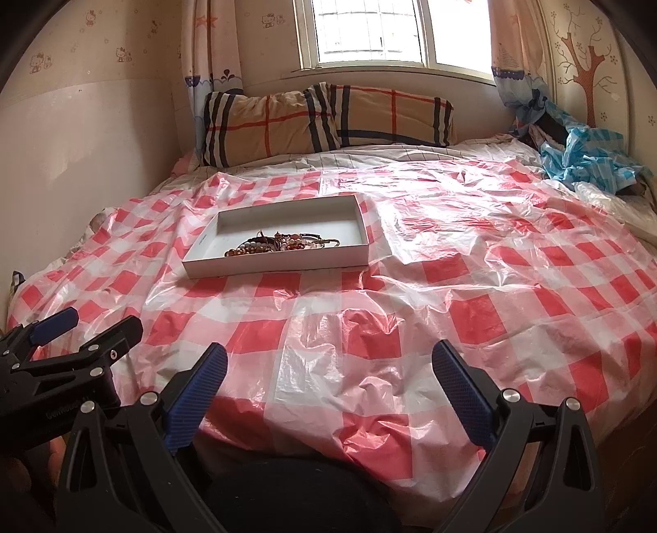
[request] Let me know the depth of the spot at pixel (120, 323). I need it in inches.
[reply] 4.4 in
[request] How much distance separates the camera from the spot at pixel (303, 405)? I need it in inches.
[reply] 6.5 in
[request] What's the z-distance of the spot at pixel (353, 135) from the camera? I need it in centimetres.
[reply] 99.6 cm
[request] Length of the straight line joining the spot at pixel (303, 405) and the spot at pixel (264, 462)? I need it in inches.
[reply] 2.2 in
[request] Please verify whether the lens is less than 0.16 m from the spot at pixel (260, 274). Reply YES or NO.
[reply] NO
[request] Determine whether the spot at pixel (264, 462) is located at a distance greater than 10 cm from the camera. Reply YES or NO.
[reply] YES
